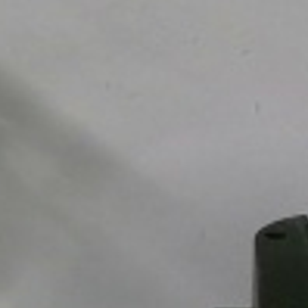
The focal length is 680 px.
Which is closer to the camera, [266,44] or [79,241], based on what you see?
[79,241]

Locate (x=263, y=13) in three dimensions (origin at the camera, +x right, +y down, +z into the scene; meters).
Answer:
(0.036, -0.046, 0.225)

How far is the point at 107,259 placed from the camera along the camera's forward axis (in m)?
0.158

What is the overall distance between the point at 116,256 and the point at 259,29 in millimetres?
97

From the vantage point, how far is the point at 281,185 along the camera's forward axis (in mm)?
166

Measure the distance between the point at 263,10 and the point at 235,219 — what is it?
0.092 metres

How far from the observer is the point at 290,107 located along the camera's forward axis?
18.7cm

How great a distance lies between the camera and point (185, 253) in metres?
0.155

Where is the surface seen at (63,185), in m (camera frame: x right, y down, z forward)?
(-0.023, 0.008, 0.179)

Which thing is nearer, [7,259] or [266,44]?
[7,259]

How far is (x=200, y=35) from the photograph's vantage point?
22.0 centimetres

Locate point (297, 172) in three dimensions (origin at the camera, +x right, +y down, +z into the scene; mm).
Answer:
(36, 5, 168)

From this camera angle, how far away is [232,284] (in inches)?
5.76

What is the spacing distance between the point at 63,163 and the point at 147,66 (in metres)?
0.045

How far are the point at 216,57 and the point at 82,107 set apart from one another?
43 mm

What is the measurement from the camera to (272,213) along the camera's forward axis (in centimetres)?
16.0

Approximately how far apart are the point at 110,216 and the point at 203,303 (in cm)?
3.6

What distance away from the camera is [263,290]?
0.081 meters

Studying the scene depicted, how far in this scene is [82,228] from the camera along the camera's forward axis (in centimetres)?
16.7

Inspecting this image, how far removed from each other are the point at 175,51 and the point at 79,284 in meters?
0.091
